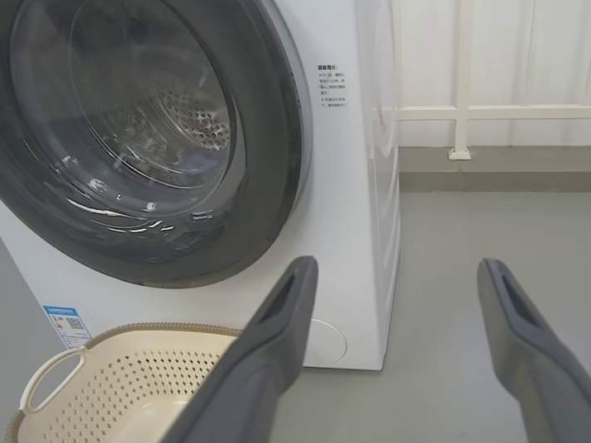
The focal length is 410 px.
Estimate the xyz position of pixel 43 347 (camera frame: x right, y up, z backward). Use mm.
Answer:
(-473, -239, -888)

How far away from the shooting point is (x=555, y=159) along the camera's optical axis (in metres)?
1.125

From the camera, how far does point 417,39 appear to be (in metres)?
1.121

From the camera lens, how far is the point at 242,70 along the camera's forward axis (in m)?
0.433

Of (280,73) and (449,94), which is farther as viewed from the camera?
(449,94)

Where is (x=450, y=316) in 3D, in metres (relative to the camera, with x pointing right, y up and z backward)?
(0.290, -0.183, -0.739)

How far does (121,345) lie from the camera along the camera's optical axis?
2.233ft

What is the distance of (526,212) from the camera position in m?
1.023

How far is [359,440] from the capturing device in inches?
22.45

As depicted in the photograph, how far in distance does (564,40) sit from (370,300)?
1019 millimetres

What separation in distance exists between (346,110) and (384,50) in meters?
0.214

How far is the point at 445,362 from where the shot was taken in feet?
2.140

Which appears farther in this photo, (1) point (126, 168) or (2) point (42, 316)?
(2) point (42, 316)

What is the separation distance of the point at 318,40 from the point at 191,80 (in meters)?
0.177

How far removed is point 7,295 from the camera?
1083 millimetres

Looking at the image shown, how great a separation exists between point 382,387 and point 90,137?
1.848 feet

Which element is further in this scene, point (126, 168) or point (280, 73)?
point (126, 168)

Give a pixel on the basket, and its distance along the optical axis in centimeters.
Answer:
(103, 411), 66.9 centimeters
